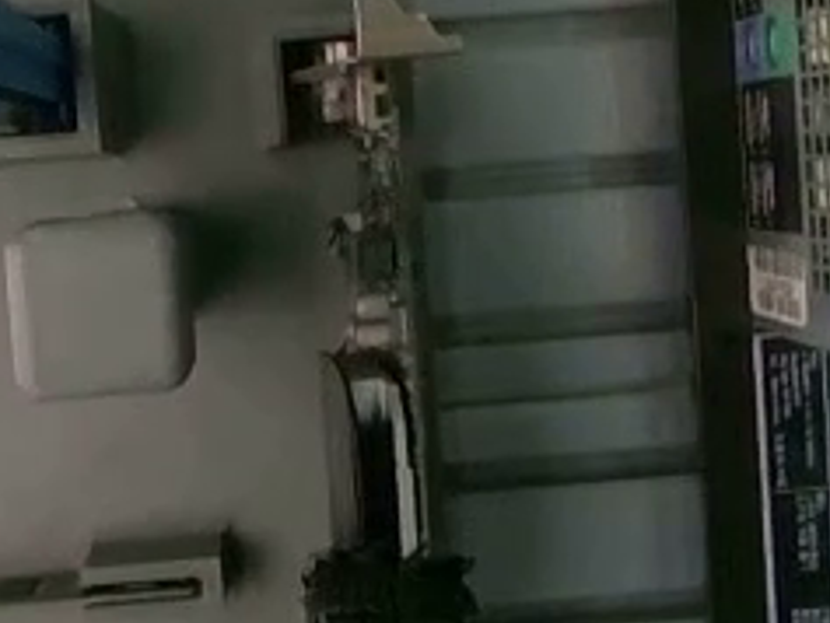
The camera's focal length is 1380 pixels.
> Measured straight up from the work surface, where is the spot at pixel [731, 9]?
Its height is 0.015 meters.
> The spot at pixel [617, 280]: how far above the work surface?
Its height is 0.000 meters.
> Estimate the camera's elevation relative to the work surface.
It's 0.370 meters up.
